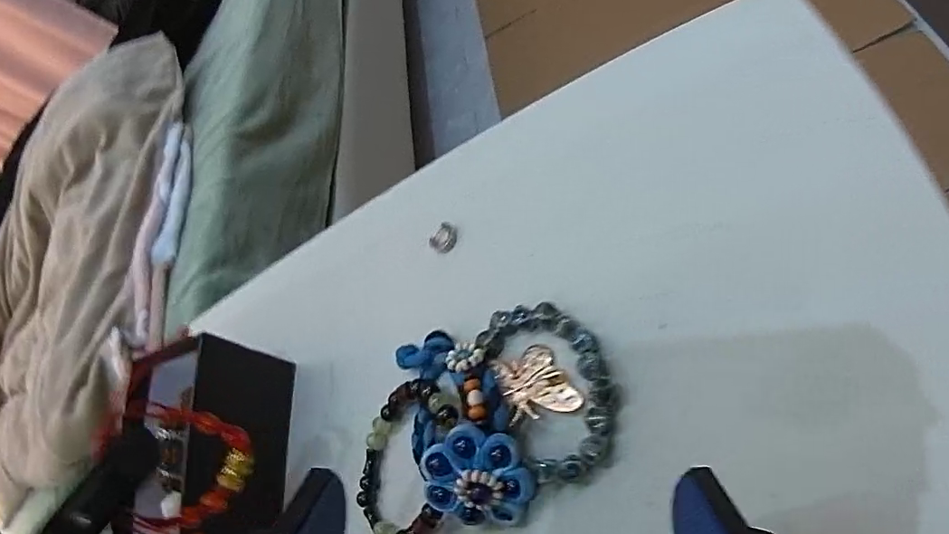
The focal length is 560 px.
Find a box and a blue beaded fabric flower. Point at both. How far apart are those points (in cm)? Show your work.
Box: at (215, 390), depth ≈ 24.2 cm
Blue beaded fabric flower: at (477, 480), depth ≈ 17.7 cm
Offset across the image ≈ 13.1 cm
Depth offset = 24.2 - 17.7 = 6.5 cm
Distance = sqrt(offset across the image^2 + depth offset^2) = sqrt(13.1^2 + 6.5^2) = 14.6 cm
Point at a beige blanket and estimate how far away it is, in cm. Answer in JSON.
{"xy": [54, 292], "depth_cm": 51.1}
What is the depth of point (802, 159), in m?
0.162
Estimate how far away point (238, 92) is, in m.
0.555
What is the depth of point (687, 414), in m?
0.166
